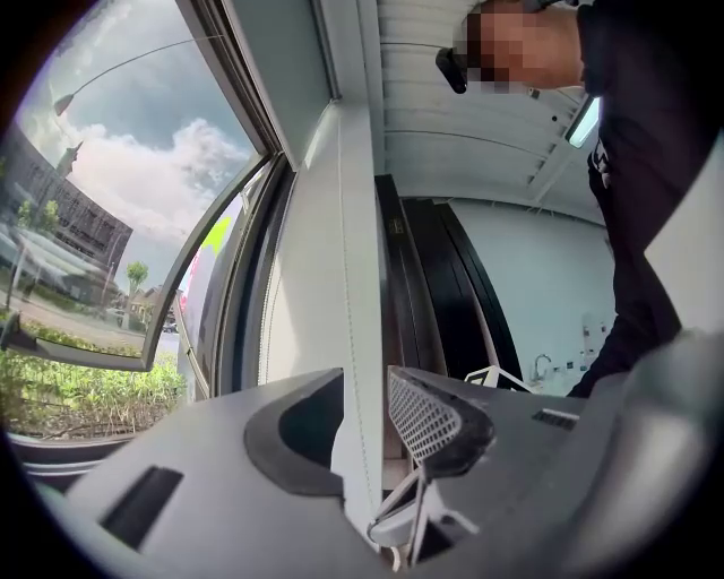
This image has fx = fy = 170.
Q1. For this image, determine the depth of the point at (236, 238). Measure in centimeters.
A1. approx. 33.5cm

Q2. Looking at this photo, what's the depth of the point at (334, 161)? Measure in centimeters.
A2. approx. 47.8cm

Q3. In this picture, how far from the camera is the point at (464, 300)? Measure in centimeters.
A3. approx. 47.0cm

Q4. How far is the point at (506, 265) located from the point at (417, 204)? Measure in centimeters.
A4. approx. 137.8cm

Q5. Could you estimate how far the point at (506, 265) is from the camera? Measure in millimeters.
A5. approx. 1344mm

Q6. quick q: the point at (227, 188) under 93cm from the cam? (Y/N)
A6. Y

